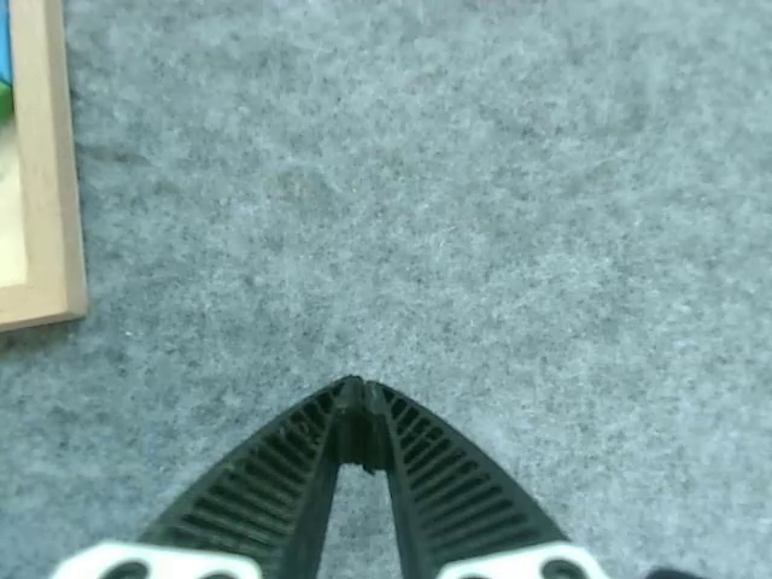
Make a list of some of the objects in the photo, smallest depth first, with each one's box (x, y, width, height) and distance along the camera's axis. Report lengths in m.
1. wooden tray: [0, 0, 87, 331]; 0.131 m
2. green block: [0, 82, 13, 41]; 0.139 m

